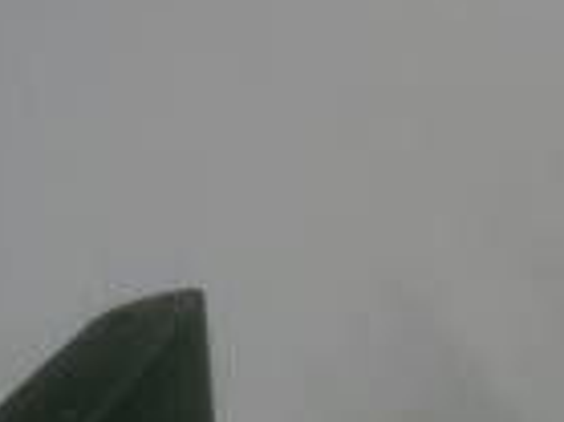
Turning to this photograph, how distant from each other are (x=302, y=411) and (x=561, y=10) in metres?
0.131

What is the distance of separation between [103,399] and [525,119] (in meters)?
0.160

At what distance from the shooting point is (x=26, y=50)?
0.818 ft

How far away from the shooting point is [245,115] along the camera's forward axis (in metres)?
0.227

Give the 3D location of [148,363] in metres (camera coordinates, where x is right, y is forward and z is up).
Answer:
(-0.012, 0.086, -0.014)

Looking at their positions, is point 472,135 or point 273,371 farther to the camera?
point 472,135

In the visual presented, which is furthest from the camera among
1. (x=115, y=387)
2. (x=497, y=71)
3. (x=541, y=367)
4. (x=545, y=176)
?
(x=497, y=71)

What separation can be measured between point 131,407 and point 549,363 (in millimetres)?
118

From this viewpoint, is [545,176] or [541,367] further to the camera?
[545,176]

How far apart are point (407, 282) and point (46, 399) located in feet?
0.401

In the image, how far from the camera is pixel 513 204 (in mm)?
201

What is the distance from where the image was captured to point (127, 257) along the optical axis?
0.680 feet

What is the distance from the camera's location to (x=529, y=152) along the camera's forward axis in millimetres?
209

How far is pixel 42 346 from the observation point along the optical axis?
0.197m

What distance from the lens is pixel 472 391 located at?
0.575ft

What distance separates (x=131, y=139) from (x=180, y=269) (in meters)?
0.041

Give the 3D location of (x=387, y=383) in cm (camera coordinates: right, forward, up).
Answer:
(2.2, 18.0, -3.6)

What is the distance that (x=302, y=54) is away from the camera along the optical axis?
23.6 centimetres

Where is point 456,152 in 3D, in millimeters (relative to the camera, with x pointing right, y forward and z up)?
(42, 211, 14)

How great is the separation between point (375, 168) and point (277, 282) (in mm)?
37

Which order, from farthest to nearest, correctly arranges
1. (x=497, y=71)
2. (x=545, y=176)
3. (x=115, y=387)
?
(x=497, y=71) > (x=545, y=176) > (x=115, y=387)

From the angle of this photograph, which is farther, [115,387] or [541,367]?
[541,367]

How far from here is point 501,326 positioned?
0.183 metres
